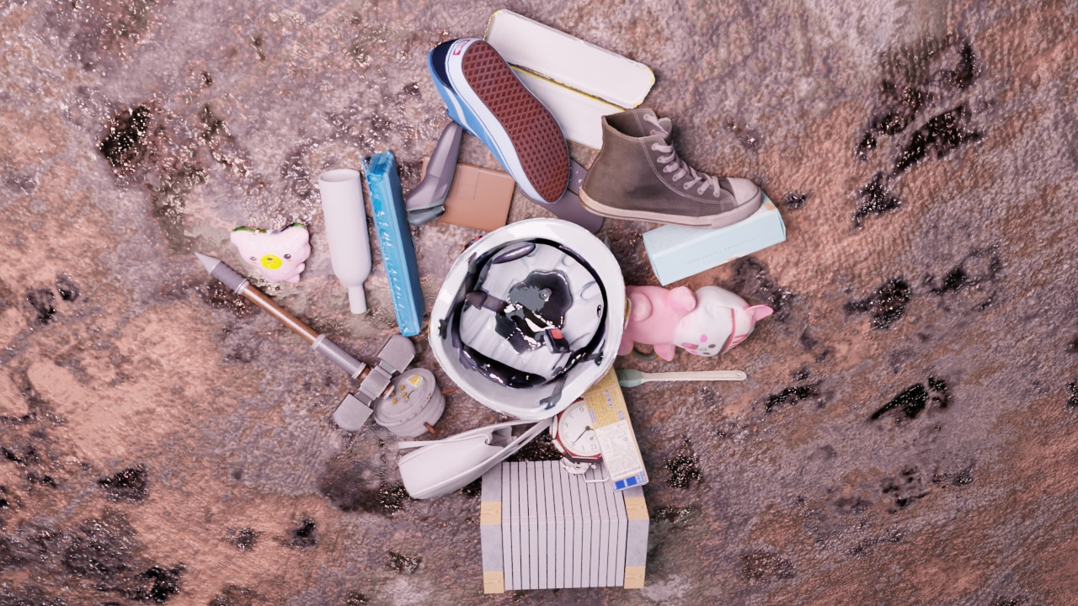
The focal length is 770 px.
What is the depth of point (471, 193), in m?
1.01
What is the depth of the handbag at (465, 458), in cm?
113.8
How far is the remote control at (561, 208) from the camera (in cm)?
102.8
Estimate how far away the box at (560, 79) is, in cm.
94.1
